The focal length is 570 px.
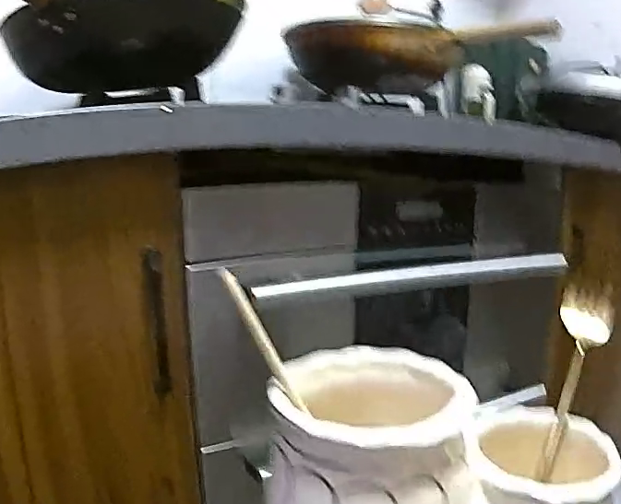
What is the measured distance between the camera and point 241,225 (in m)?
0.58

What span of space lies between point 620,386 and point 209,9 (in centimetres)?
102.8

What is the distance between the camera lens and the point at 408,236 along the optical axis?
69.2 cm

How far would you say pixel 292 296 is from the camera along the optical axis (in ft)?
1.89

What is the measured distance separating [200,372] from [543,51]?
1139 mm

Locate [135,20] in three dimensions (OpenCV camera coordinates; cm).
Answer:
(-21.1, -29.5, 64.1)

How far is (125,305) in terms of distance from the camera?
0.53 meters

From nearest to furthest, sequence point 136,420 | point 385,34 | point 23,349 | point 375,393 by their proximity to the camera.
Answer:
point 375,393
point 23,349
point 136,420
point 385,34

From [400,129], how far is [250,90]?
60.9 cm

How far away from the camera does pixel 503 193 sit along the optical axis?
76.0cm

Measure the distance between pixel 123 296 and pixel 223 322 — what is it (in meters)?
0.11

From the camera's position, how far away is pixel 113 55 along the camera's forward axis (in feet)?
2.19

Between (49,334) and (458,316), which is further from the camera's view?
(458,316)

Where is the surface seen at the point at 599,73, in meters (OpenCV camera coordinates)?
(0.526, -0.361, 0.935)

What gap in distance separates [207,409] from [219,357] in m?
0.06

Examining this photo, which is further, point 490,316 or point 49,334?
point 490,316

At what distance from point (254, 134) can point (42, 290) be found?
247 mm

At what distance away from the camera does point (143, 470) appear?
0.56 metres

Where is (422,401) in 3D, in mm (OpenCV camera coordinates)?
(51, 67, 249)

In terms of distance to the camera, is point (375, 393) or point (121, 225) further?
point (121, 225)

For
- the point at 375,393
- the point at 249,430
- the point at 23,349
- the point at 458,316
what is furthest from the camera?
the point at 458,316

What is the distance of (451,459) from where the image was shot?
8.17 inches

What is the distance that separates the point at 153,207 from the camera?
1.749 ft
